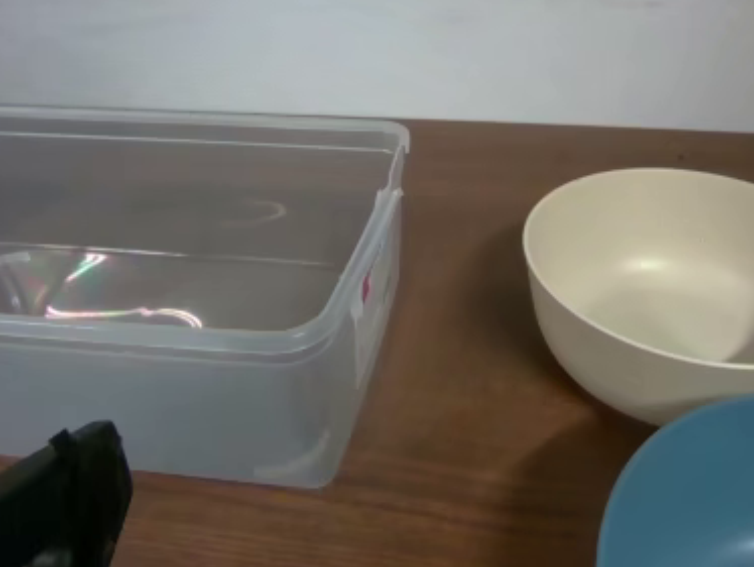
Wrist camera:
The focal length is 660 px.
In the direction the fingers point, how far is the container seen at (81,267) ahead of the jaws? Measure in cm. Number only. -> 30.2
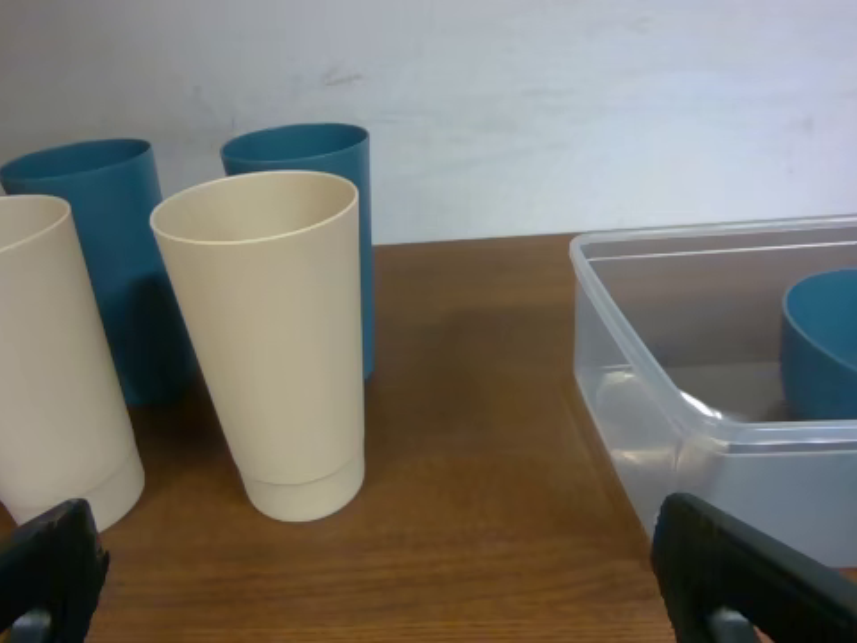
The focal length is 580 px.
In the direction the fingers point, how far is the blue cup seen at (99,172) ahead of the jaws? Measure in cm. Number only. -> 25.7
